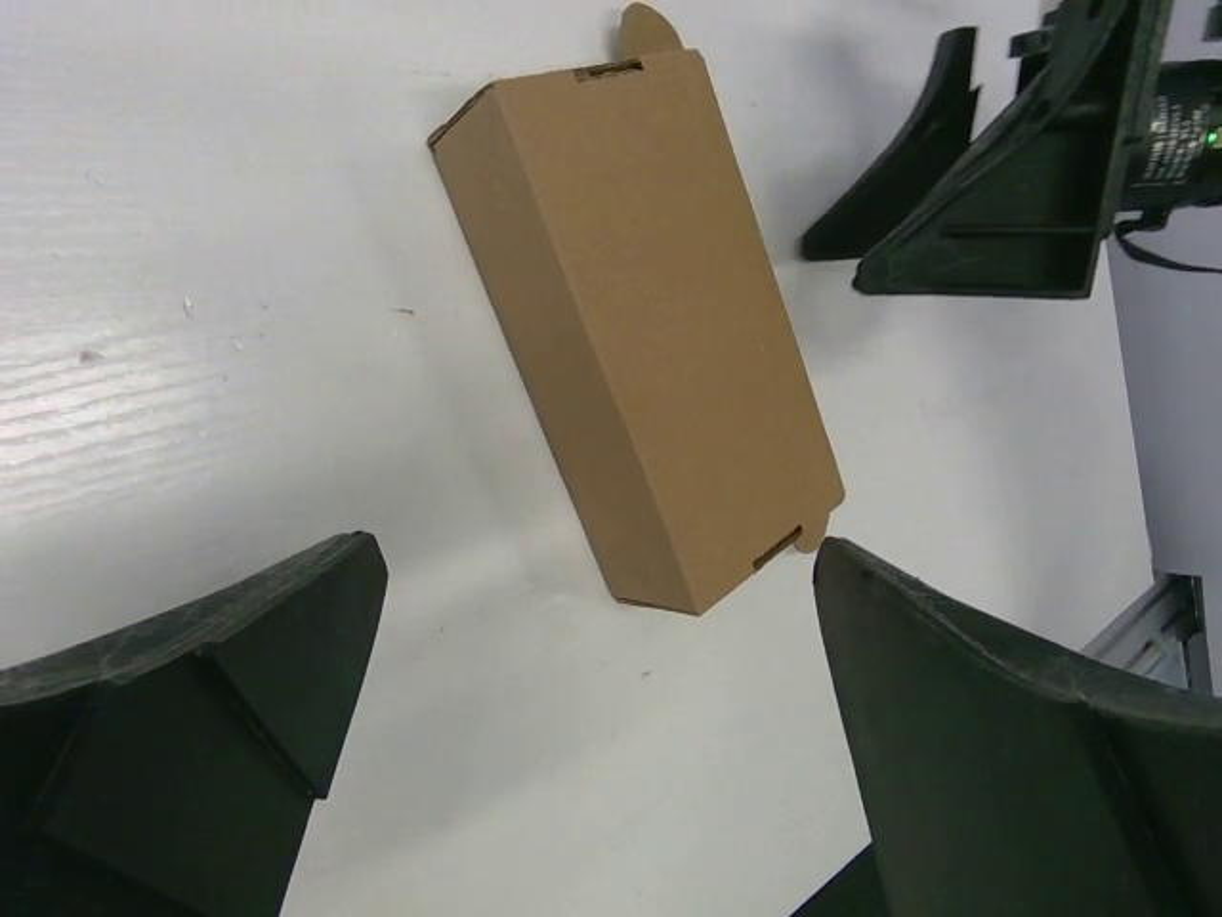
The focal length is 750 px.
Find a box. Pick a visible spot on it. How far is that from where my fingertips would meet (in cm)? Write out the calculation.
Where the fingertips would meet: at (588, 539), depth ≈ 15.0 cm
Box: at (592, 180), depth ≈ 23.9 cm
Forward = object depth − fingertip depth = 23.9 − 15.0 = 8.9 cm
Right of the fingertips ≈ -0.1 cm
Down from the fingertips ≈ -10.5 cm
Distance = √(forward² + right² + down²) = √(8.9² + (-0.1)² + (-10.5)²) = 13.8 cm
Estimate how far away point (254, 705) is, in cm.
9.9
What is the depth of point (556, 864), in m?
0.280
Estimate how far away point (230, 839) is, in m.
0.093
